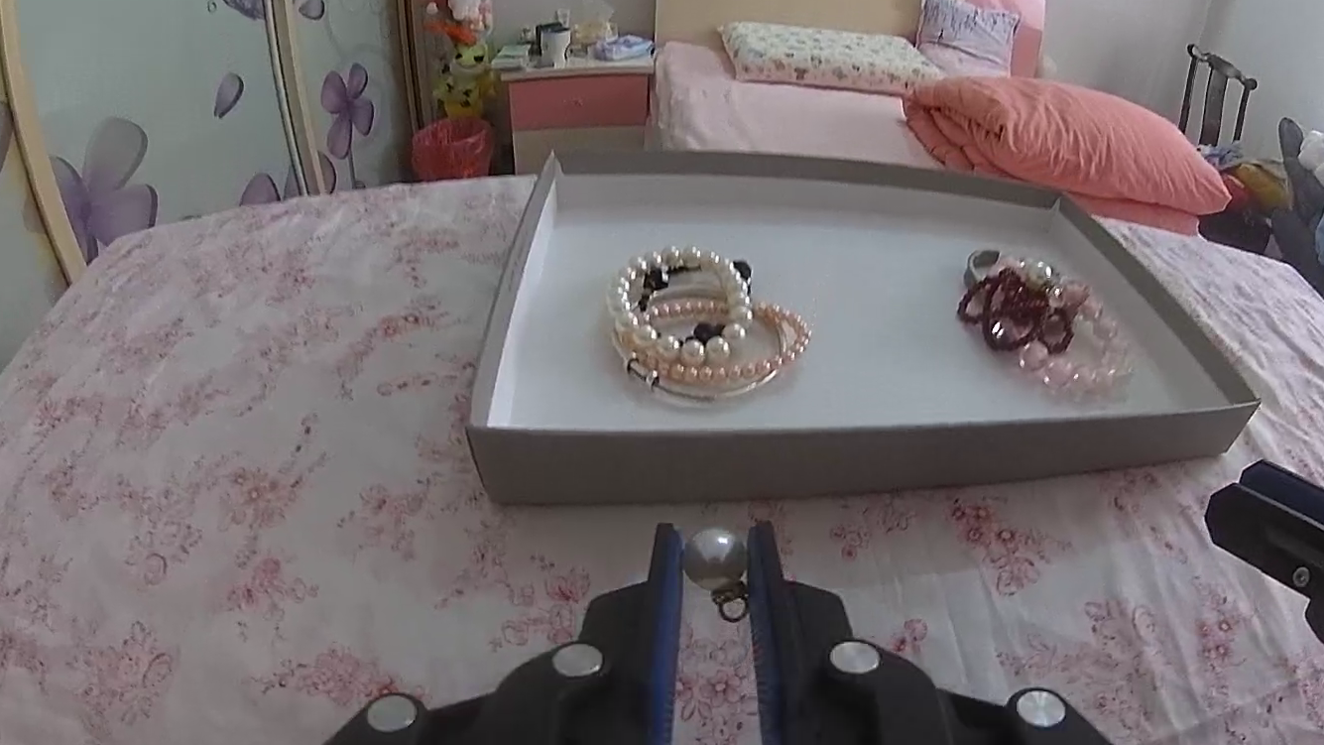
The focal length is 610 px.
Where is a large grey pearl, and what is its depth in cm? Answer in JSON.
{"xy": [714, 555], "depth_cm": 12.0}
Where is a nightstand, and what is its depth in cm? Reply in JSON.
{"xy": [587, 102], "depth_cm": 169.3}
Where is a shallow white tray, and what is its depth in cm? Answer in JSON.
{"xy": [896, 398], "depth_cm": 23.1}
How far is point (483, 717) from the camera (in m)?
0.065
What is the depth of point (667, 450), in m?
0.168
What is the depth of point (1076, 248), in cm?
33.2
